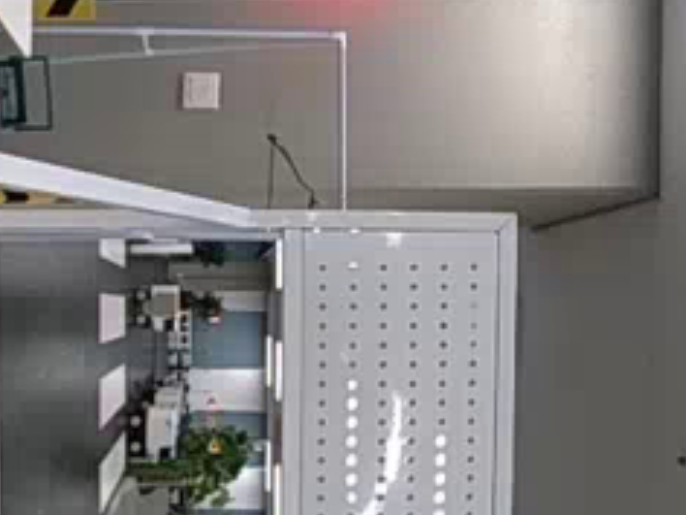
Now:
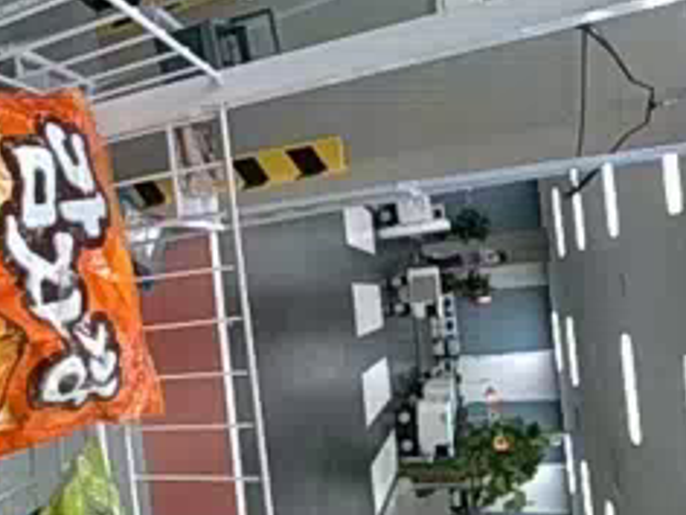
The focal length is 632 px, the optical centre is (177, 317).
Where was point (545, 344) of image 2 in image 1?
[259, 363]
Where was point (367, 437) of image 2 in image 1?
[99, 438]
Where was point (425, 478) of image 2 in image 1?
[148, 477]
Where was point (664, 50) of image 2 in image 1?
[325, 156]
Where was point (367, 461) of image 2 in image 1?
[97, 461]
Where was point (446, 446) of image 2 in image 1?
[168, 449]
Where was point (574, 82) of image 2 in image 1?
[273, 169]
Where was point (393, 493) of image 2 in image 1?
[118, 491]
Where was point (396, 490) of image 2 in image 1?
[121, 488]
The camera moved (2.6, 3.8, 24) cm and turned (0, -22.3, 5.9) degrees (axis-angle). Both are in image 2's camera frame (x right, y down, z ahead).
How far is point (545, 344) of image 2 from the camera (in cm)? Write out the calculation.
In image 1: (259, 363)
Lens distortion: small
With the camera's turn undone = (259, 363) rotated by (0, 22.3, -5.9) degrees = (542, 346)
Parallax in x = 542 − 545 = -3 px, too small to triangulate
Depth by eye ≈ 1063.9 cm
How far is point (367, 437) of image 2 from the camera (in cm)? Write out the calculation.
In image 1: (99, 438)
Lens distortion: small
With the camera's turn undone = (99, 438) rotated by (0, 22.3, -5.9) degrees = (363, 436)
Parallax in x = 363 − 367 = -4 px, too small to triangulate
Depth by eye ≈ 652.9 cm
